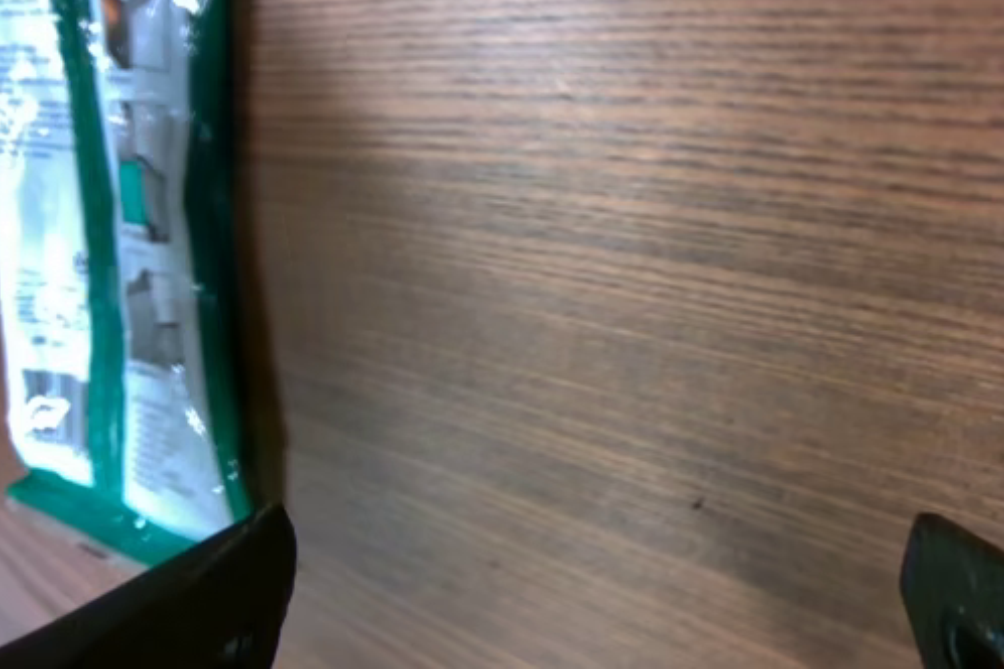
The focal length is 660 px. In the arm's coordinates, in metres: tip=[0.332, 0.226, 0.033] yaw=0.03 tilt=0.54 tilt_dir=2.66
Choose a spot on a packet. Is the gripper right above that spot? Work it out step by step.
Packet: at (101, 15)
Going straight down, the gripper lands at: (701, 440)
Gap right in the image ≈ -0.187 m
Gap up in the image ≈ 0.103 m
Image right, in the arm's axes = (cos(yaw), sin(yaw)) = (cos(0.03), sin(0.03)) = (1.000, 0.030)
Image up, in the arm's axes = (-sin(yaw), cos(yaw)) = (-0.030, 1.000)
Move = gap right · image right + gap up · image up = -0.187 · (1.000, 0.030) + 0.103 · (-0.030, 1.000) = (-0.190, 0.097) m
New position = tip + move = (0.332, 0.226) + (-0.190, 0.097) = (0.142, 0.323) m
Length of the move = √((-0.190)² + 0.097²) = 0.213 m
Lined up (within 0.02 m)? 0.213 ≥ 0.02, so no
